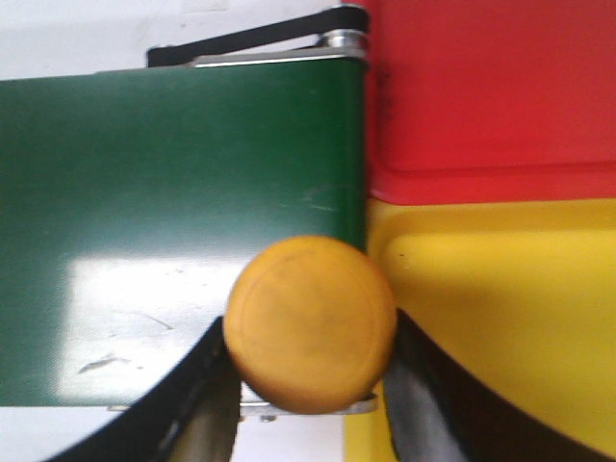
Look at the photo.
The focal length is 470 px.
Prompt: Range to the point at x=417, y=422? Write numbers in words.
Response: eighty-eight millimetres

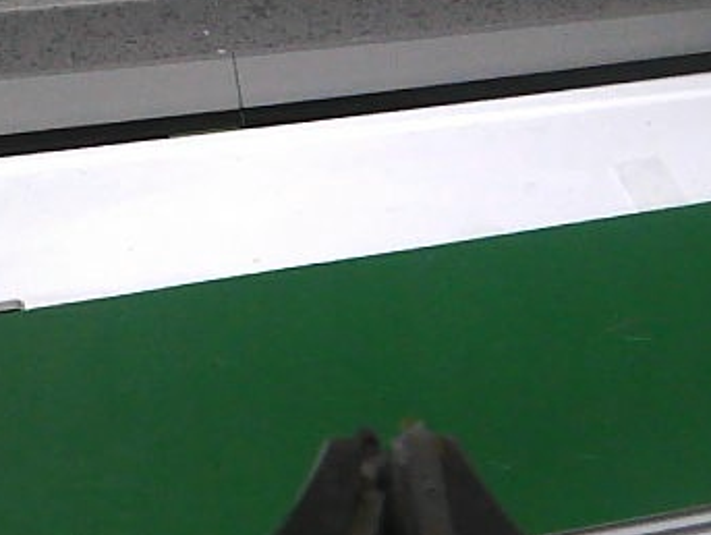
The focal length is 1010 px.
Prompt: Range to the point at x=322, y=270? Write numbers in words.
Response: four hundred forty-two millimetres

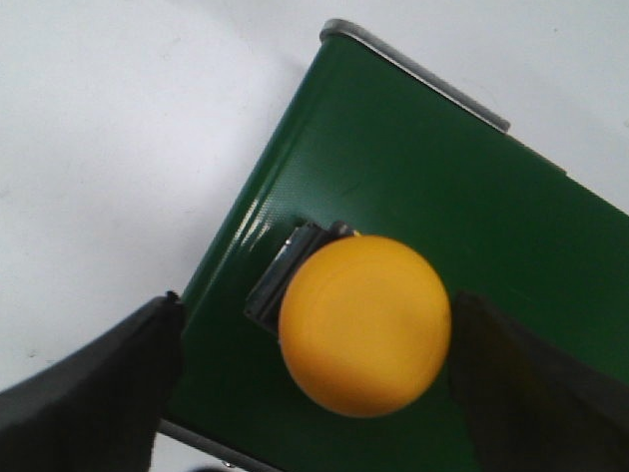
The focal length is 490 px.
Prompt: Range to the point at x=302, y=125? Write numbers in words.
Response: one hundred seventy-eight millimetres

